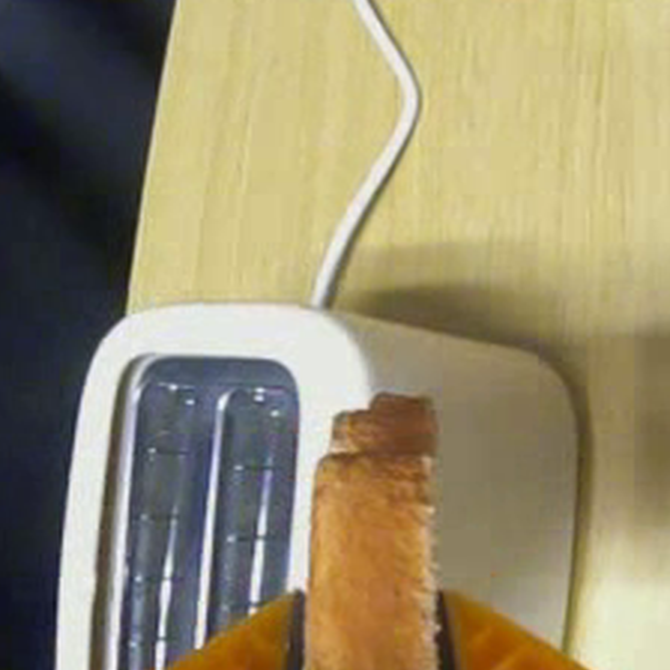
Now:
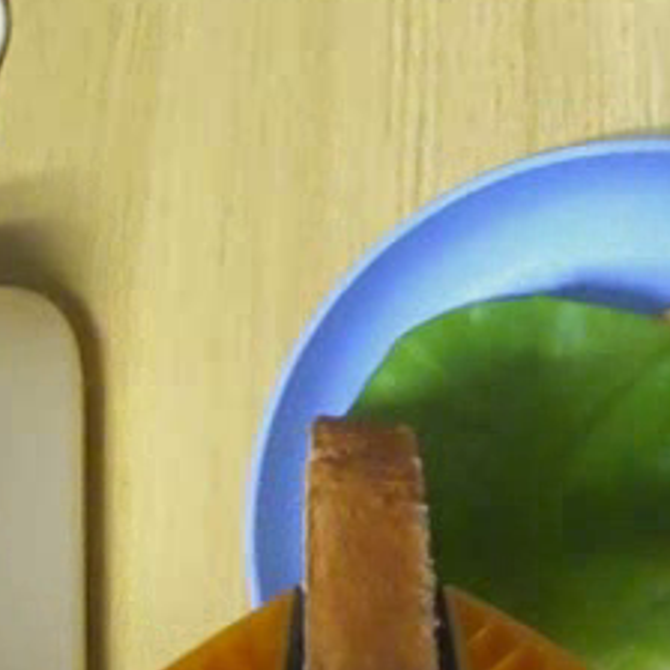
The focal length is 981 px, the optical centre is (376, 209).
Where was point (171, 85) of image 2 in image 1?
[652, 164]
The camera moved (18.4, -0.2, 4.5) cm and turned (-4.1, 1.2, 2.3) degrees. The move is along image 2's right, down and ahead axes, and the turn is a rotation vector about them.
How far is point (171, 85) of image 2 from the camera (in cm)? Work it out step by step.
Match in image 1: (652, 164)
Lens distortion: too large to triangulate
Estimated depth ≈ 36.1 cm
